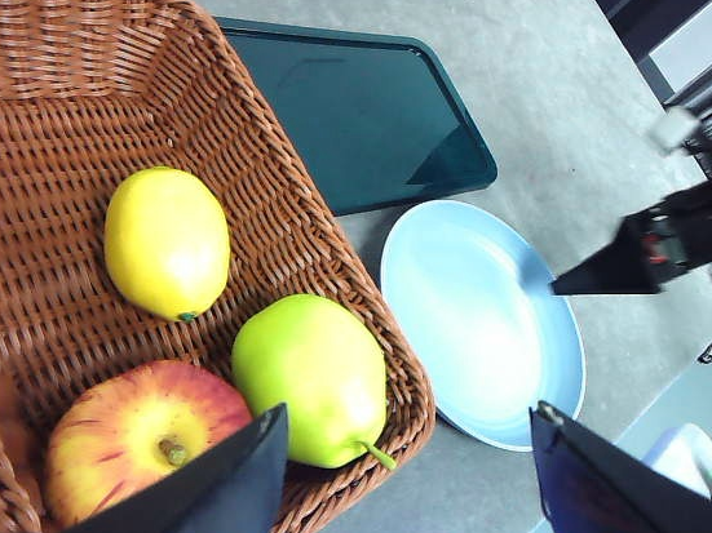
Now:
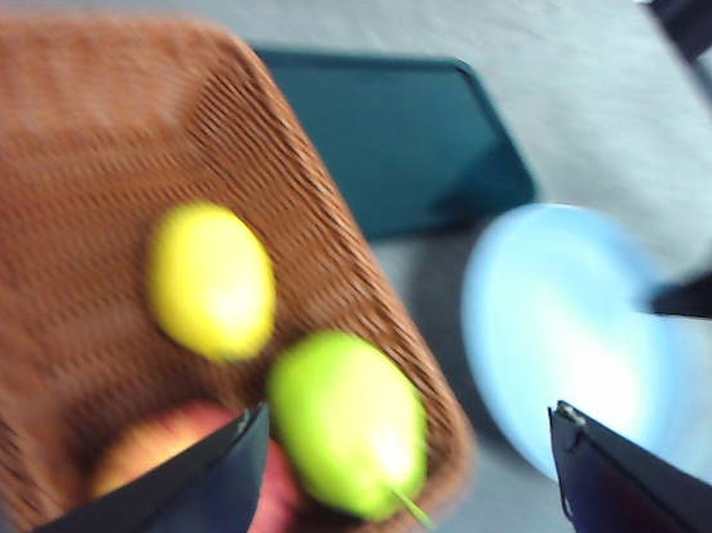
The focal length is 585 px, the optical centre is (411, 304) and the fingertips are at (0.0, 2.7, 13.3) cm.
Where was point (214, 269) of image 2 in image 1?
[173, 228]
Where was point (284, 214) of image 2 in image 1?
[246, 181]
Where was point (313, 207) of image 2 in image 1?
[277, 174]
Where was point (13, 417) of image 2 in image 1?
out of view
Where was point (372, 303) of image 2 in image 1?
[339, 268]
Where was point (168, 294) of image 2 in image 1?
[127, 255]
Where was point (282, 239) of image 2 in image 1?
[243, 205]
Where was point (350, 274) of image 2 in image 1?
[316, 239]
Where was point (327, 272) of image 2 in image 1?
[291, 238]
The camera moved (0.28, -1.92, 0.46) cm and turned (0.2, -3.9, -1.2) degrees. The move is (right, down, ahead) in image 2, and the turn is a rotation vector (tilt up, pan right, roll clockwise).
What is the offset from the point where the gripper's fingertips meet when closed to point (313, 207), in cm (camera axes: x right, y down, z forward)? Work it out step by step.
In image 1: (277, 174)
Lens distortion: small
With the camera's turn undone = (277, 174) rotated by (-0.2, 3.9, 1.2) degrees = (321, 175)
Parallax in y = 175 - 207 = -32 px
Pixels from centre = 175 - 304 = -129 px
Depth = (focal length * move down - pixels from centre * move ahead) / parallax = (585 * (-1.92) - (-129) * 0.46) / (-32) = (-1123.2 - (-59.34)) / (-32) = -1063.86 / (-32) = 33.2 cm
Right of the camera = (x - centre x) * depth / focal length = (313 - 411) * 33.2 / 585 = -5.6 cm
Down from the camera = (y - centre y) * depth / focal length = (207 - 304) * 33.2 / 585 = -5.5 cm
Offset = (right, down, depth) - fingertips = (-5.6, -5.5, 33.2) - (0.0, 2.7, 13.3) = (-5.6, -8.2, 19.9) cm
Between the fingers? no
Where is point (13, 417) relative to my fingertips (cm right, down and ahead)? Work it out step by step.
In image 1: out of view, so can't triangulate
Estimated depth ≈ 21.3 cm
Right of the camera = (x - centre x) * depth / focal length = (13 - 411) * 21.3 / 585 = -14.5 cm
Down from the camera = (y - centre y) * depth / focal length = (417 - 304) * 21.3 / 585 = 4.1 cm
Offset = (right, down, depth) - fingertips = (-14.5, 4.1, 21.3) - (0.0, 2.7, 13.3) = (-14.5, 1.4, 8.0) cm
Between the fingers? no
